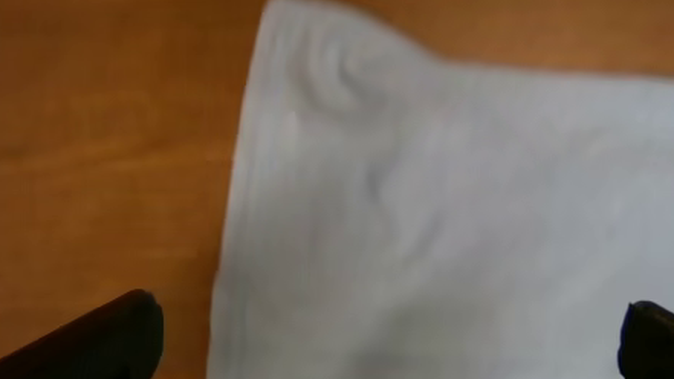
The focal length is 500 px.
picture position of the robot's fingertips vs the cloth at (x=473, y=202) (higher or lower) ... lower
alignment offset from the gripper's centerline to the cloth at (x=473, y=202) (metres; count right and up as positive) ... 0.04, -0.06
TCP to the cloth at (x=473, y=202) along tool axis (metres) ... 0.13
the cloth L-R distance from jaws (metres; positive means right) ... 0.04
